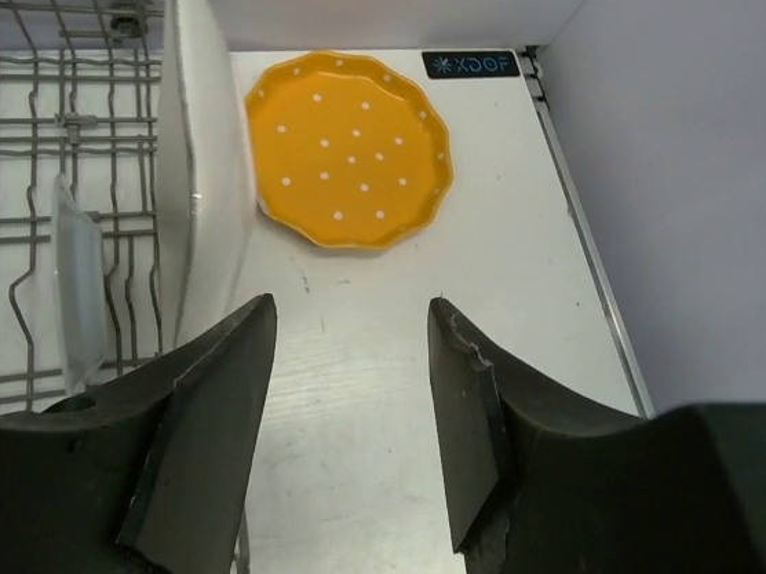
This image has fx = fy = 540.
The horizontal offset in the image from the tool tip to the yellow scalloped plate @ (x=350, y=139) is 0.017 m to the left.
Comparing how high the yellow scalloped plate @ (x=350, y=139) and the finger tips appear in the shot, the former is higher.
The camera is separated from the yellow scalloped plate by 0.493 m.
